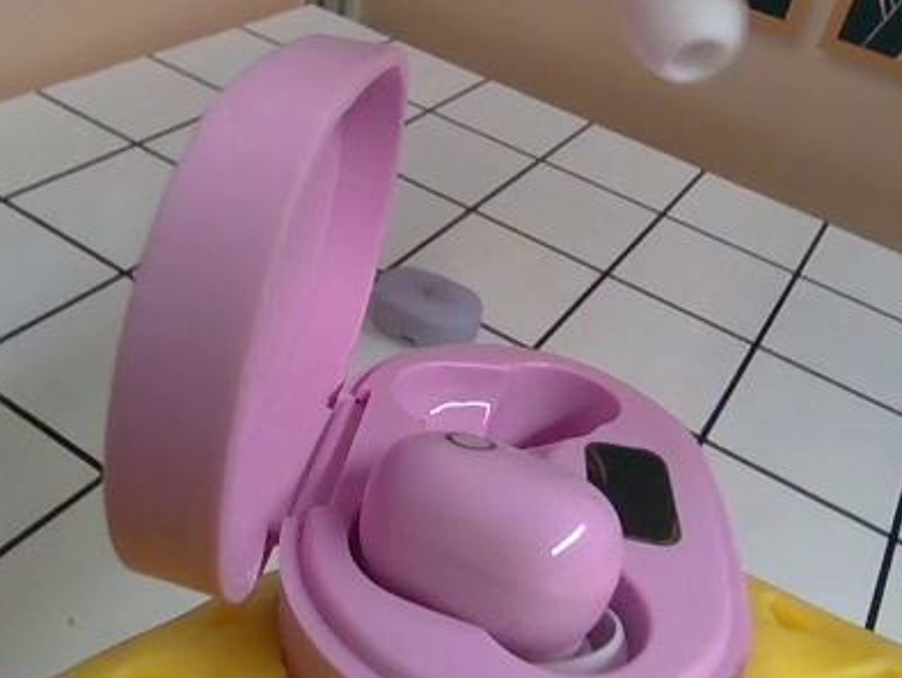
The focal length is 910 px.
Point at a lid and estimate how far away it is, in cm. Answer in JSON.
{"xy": [255, 276], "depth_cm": 5.4}
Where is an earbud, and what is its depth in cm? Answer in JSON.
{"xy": [477, 530], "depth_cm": 6.6}
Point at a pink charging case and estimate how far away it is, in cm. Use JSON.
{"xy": [202, 518], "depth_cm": 6.5}
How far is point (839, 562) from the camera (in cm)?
41.3
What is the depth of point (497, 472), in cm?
7.0
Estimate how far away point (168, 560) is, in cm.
7.0
